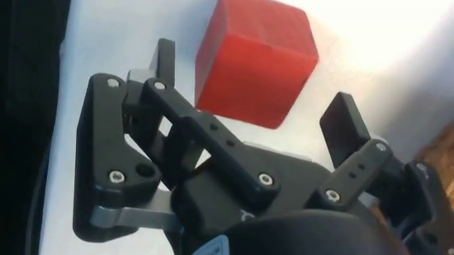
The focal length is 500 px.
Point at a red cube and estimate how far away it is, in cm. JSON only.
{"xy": [257, 59], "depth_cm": 24.4}
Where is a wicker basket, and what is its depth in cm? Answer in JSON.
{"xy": [438, 154], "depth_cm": 32.2}
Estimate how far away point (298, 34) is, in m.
0.256
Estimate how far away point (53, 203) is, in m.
0.401
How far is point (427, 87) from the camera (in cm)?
31.2
